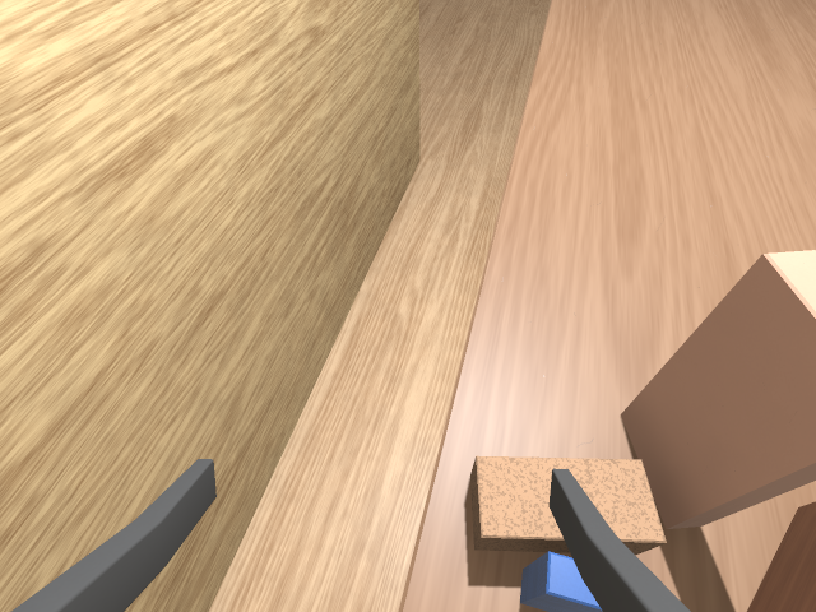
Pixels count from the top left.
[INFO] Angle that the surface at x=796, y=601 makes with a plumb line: 0 degrees
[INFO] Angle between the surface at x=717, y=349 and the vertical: 0 degrees
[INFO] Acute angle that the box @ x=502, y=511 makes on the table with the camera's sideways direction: 2 degrees
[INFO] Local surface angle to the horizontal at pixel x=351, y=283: 90 degrees
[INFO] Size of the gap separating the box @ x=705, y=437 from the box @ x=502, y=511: 1.5 centimetres
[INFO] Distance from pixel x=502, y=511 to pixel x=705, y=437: 9.0 centimetres
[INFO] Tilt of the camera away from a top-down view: 38 degrees
